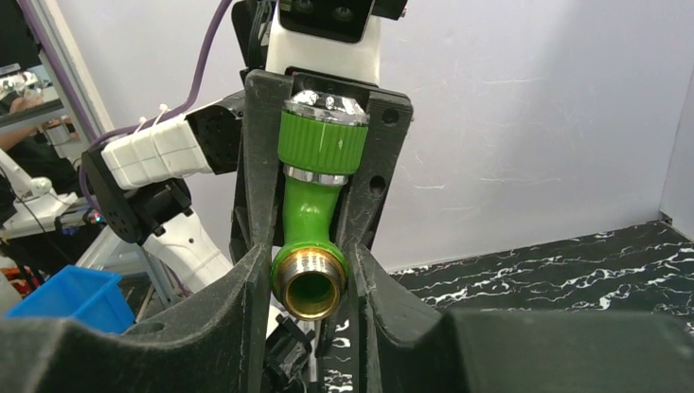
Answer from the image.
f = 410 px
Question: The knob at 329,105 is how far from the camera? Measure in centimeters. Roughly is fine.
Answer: I'd say 16cm.

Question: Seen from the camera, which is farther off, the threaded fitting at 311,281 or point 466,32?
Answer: Point 466,32 is the more distant one.

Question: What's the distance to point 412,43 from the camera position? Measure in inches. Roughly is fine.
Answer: I'd say 27in.

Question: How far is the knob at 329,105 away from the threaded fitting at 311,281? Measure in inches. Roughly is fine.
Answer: I get 3in.

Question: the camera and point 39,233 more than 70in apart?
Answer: no

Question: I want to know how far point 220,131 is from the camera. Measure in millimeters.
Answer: Somewhere near 328mm.

